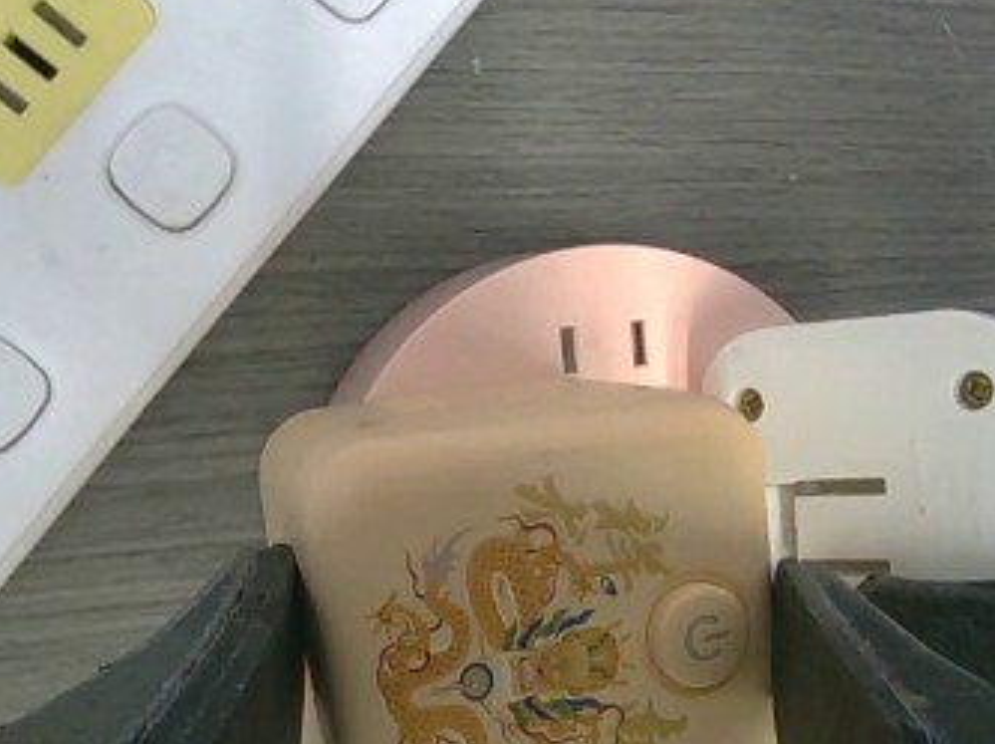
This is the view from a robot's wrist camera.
1. Reading the picture like a line of English text, which of the white plug at x=894, y=440 or the beige cube adapter at x=527, y=649 would you reach last?
1) the white plug 2) the beige cube adapter
1) the white plug
2. If tape were laid horizontally from the left edge of the picture, which would it reach only using more tape, the beige cube adapter at x=527, y=649 or the white plug at x=894, y=440?
1) the beige cube adapter 2) the white plug
2) the white plug
3. To set a cup at the far right of the pair in the image, next to which object should it go, the white power strip at x=4, y=112 or the socket at x=542, y=306?
1) the white power strip 2) the socket
2) the socket
4. Someone says the beige cube adapter at x=527, y=649 is farther from the camera than the socket at x=542, y=306. Are they right?
1) yes 2) no
2) no
5. Suppose a haze effect is added that grows stronger toward the bottom of the picture; which of the beige cube adapter at x=527, y=649 or the white plug at x=894, y=440 looks hazier?
1) the white plug 2) the beige cube adapter
2) the beige cube adapter
6. Spin the picture half a turn in its own plane. Which side of the white power strip at x=4, y=112 is the socket at x=542, y=306 on then, left or right?
1) left 2) right
1) left
